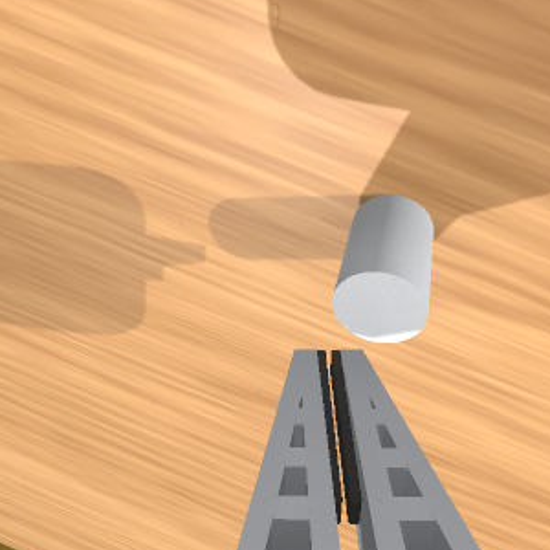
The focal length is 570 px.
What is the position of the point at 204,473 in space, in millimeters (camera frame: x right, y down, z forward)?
(-28, 76, 228)

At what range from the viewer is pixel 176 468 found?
0.756 ft

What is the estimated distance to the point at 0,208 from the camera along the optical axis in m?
0.163

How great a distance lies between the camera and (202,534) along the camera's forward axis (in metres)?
0.261

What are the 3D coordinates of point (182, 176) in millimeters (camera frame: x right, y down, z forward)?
(-23, -24, 140)

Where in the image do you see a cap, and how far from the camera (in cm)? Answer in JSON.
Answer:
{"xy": [385, 270], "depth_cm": 10.8}

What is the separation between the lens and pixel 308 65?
11.4 cm

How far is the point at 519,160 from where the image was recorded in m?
0.116

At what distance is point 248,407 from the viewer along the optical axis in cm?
19.3

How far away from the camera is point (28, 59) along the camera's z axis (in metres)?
0.129

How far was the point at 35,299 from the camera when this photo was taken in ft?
0.611
